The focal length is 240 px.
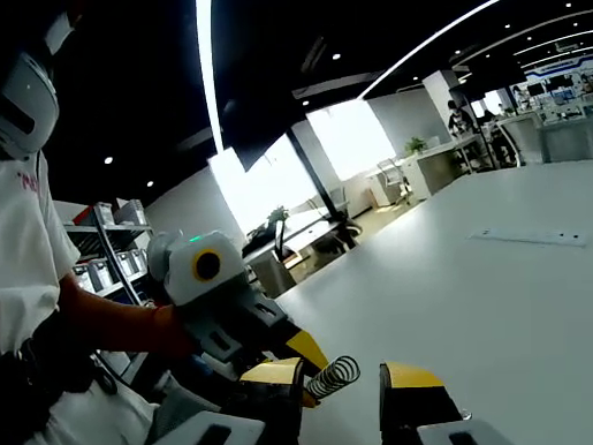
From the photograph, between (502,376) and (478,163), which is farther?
(478,163)

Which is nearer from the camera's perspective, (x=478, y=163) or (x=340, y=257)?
(x=340, y=257)

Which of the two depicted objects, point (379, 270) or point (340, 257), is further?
point (340, 257)

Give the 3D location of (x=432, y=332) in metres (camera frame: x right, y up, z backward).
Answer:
(0.195, -0.160, -0.290)

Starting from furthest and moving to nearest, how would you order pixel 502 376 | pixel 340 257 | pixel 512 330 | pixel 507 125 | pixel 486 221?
pixel 507 125, pixel 340 257, pixel 486 221, pixel 512 330, pixel 502 376

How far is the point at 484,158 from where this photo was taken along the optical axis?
3210 mm

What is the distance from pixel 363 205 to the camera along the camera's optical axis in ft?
15.830

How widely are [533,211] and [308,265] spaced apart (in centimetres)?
310.8

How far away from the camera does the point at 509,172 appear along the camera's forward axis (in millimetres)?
703

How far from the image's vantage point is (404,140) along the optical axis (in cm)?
487.2

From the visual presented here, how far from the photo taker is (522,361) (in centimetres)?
14.7

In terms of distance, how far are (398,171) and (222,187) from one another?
320.5 cm

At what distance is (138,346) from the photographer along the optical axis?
23.9cm

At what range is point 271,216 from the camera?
330.0 cm

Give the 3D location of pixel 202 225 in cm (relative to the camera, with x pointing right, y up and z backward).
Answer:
(-169.4, -2.2, -415.4)

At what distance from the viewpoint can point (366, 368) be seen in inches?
11.80

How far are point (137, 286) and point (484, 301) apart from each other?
2776 millimetres

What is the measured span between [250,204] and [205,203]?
82.6 centimetres

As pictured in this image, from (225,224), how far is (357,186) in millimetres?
2650

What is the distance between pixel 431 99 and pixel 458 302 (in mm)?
6561

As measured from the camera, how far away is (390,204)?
4.451 metres

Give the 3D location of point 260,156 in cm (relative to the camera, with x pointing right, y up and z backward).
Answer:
(-17.1, 30.8, -110.4)

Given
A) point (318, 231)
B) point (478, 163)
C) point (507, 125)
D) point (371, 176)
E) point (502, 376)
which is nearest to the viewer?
point (502, 376)
